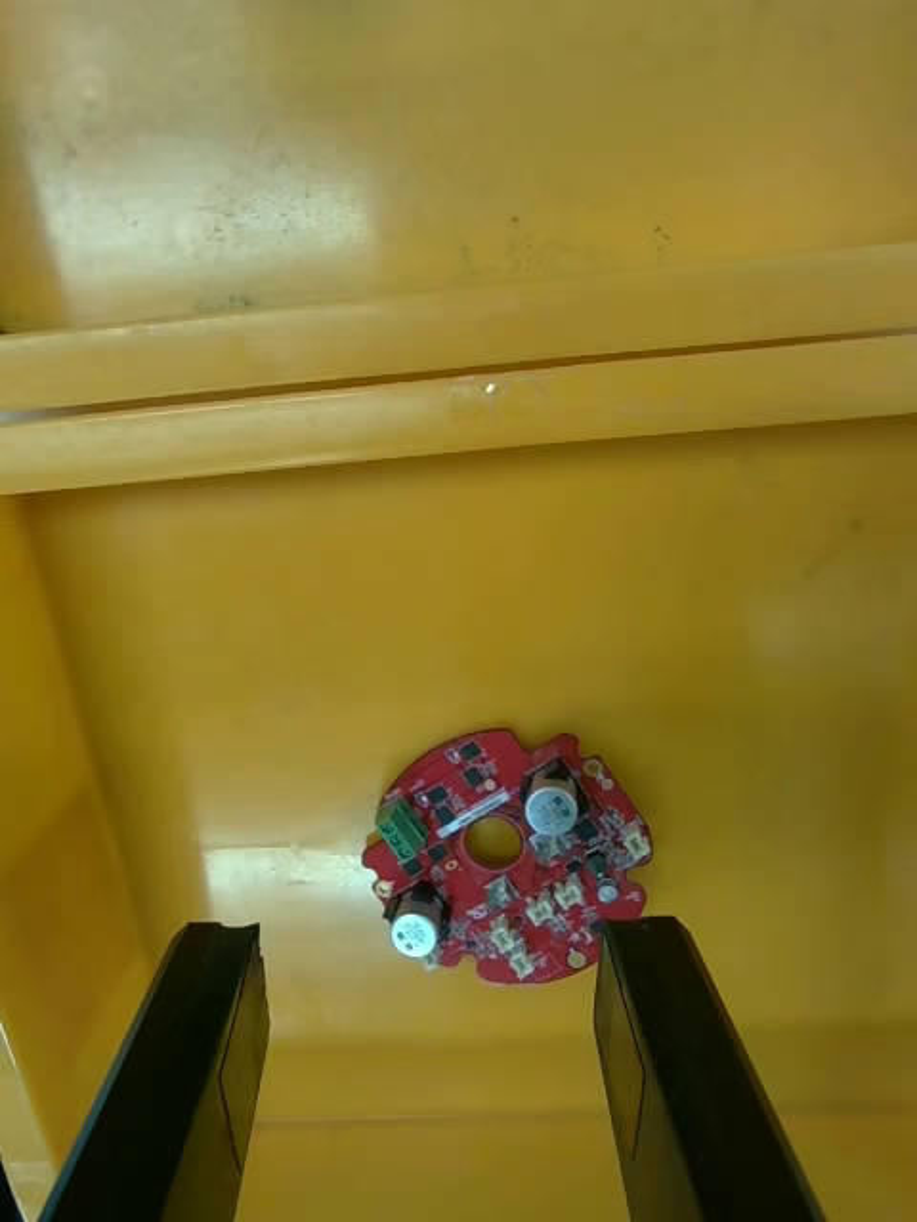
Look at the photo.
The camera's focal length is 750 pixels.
**Question:** How wide is the circuit board located at 505,856, for grasping purposes?
**Answer:** roughly 8.4 cm

